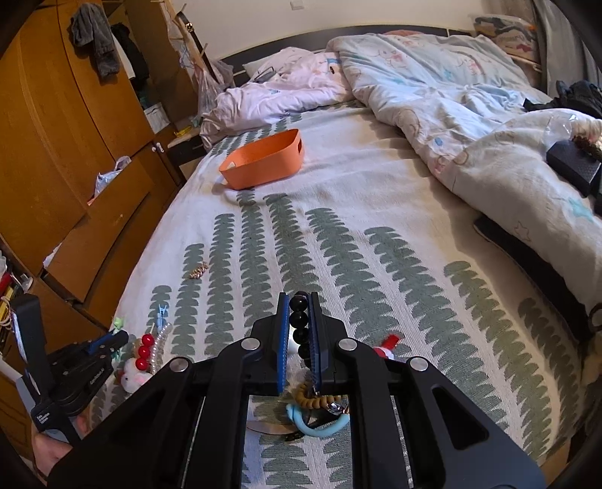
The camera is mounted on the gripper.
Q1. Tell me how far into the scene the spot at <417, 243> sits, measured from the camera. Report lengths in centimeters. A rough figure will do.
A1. Estimated at 28 cm.

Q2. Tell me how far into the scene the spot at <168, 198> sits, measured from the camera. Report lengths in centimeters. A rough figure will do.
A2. Estimated at 153 cm.

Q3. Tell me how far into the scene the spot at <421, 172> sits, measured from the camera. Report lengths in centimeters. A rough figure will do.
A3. Estimated at 39 cm.

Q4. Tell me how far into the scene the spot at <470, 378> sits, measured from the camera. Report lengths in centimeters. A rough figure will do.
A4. Estimated at 15 cm.

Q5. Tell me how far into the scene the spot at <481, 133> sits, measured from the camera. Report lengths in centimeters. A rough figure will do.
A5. Estimated at 32 cm.

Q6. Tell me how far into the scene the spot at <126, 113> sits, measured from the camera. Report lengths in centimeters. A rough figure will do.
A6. Estimated at 104 cm.

